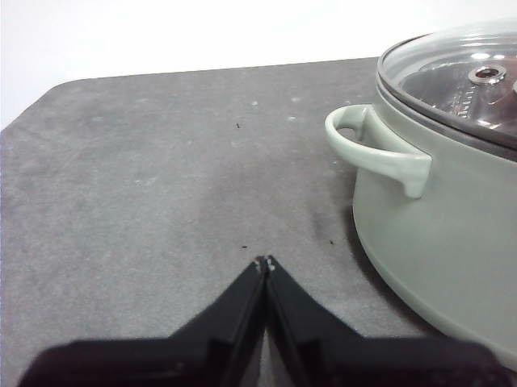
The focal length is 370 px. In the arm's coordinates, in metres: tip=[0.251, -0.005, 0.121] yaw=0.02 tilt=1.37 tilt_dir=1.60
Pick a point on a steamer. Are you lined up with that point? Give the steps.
Steamer: pixel (435, 234)
Where the gripper would land, going straight down: below the picture
Offset right in the picture ≈ 0.087 m
Offset up in the picture ≈ 0.051 m
Picture right, in the arm's axes = (cos(yaw), sin(yaw)) = (cos(0.02), sin(0.02)) = (1.000, 0.020)
Picture up, in the arm's axes = (-sin(yaw), cos(yaw)) = (-0.020, 1.000)
Move = offset right × picture right + offset up × picture up = 0.087 × (1.000, 0.020) + 0.051 × (-0.020, 1.000) = (0.086, 0.053) m
Target = tip + move = (0.251, -0.005) + (0.086, 0.053) = (0.337, 0.048) m
Length of the move = √(0.086² + 0.053²) = 0.101 m
Lined up (within 0.02 m)? 0.101 ≥ 0.02, so no
